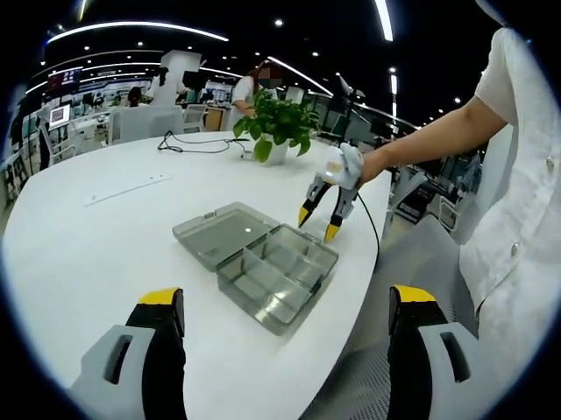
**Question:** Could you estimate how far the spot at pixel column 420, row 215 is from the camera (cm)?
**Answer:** 237.3 centimetres

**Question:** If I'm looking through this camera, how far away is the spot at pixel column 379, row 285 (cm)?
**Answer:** 30.3 centimetres

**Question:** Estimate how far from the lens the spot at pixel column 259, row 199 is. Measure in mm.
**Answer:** 479 millimetres

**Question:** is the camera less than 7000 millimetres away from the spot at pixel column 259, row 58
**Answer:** Yes

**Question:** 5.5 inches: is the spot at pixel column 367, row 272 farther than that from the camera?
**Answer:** Yes

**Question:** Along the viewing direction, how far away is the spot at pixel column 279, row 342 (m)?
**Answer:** 0.185 metres

